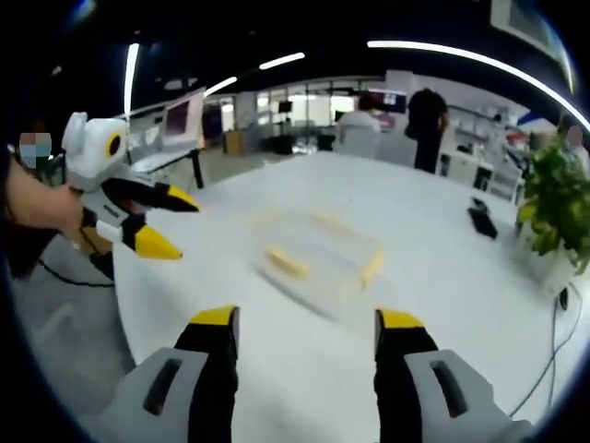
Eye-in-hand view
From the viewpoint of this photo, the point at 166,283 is 10.4 in away.
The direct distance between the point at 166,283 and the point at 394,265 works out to 15.4 in.
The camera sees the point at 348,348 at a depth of 7.4 in.
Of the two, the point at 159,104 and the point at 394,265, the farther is the point at 159,104.
